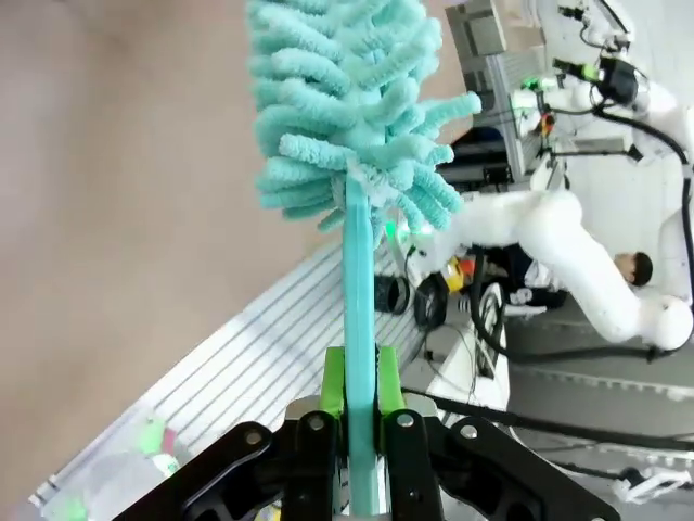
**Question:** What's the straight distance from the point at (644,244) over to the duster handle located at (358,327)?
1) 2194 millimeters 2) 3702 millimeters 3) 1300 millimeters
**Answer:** 2) 3702 millimeters

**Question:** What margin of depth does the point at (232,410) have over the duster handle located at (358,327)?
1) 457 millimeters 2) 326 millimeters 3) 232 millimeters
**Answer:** 1) 457 millimeters

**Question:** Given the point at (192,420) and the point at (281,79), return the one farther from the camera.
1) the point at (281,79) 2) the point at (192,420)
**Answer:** 2) the point at (192,420)

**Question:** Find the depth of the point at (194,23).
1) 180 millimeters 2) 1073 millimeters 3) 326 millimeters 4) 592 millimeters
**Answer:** 3) 326 millimeters

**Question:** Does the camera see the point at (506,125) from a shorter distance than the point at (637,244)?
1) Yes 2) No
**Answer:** 1) Yes

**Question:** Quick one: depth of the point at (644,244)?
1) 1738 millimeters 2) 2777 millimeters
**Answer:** 2) 2777 millimeters

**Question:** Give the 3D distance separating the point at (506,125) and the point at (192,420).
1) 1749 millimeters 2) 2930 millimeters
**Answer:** 1) 1749 millimeters

